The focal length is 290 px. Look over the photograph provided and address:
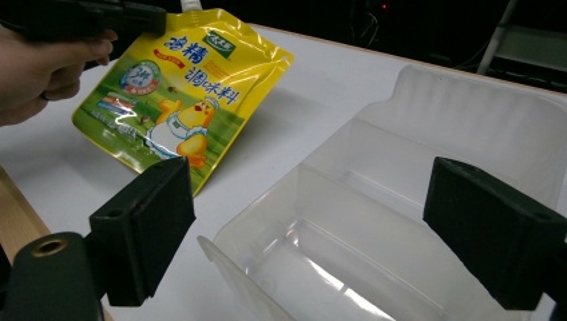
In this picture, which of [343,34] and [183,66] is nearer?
[183,66]

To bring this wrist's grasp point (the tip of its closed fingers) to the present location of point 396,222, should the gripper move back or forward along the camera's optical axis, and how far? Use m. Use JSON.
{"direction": "forward", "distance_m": 0.069}

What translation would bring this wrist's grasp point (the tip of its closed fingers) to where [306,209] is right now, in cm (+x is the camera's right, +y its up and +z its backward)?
(1.1, -3.3, -12.3)

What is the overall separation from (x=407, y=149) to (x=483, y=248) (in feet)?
0.57

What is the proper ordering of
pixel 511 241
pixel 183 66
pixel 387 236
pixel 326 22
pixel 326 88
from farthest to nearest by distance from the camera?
pixel 326 22 > pixel 326 88 > pixel 183 66 > pixel 387 236 > pixel 511 241

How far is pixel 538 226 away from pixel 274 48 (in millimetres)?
308

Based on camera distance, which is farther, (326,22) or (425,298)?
(326,22)

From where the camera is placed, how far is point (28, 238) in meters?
0.25

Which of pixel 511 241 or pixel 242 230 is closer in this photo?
pixel 511 241

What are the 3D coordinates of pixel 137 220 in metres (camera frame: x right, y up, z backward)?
(-0.032, -0.013, -0.063)

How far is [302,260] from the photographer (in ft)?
0.72

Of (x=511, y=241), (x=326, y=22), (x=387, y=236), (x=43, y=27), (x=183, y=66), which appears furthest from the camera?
(x=326, y=22)

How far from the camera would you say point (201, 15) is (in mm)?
317

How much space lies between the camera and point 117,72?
0.30 m

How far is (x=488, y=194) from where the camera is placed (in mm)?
73

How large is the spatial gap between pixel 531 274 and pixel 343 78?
1.318 feet

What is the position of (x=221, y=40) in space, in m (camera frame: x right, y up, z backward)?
(-0.068, 0.131, -0.318)

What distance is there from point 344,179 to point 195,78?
0.19m

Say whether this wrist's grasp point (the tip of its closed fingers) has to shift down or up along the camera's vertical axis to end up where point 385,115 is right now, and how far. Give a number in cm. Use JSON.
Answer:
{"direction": "up", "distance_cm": 5.1}

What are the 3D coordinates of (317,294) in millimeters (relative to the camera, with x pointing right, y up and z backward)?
(24, -94, -202)

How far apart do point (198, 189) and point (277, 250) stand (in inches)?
3.99

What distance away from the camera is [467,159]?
0.875 ft

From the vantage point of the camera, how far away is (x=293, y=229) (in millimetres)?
241

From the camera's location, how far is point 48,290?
0.05m

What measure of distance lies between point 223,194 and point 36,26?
206 mm

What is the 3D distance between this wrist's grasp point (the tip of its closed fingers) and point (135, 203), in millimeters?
63

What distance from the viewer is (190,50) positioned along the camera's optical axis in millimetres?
311
